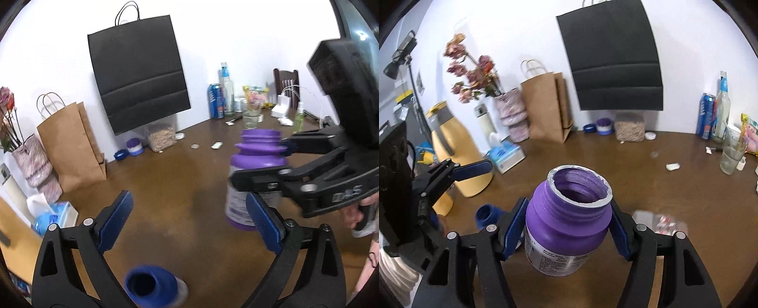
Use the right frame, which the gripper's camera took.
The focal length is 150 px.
What's the camera's distance to the purple jar @ (569,228)? (Unit: centimeters) Round it. Answer in JSON.
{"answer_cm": 8}
Can you see whether the yellow jug @ (459,152) or the tissue box @ (507,156) is farther from the camera? Answer in JSON.
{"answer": "tissue box"}
Is it more than 130cm from the camera to the flower vase @ (513,111)? Answer in JSON.
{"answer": false}
I need the actual distance from the yellow jug @ (459,152) to the flower vase @ (513,111), not the on-screen one. (Unit: centimeters) Round it. Answer in JSON.
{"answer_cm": 31}
What distance separates the blue cup @ (486,215) from the camera? (Unit: centimeters) Round it. Answer in JSON.
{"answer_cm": 21}
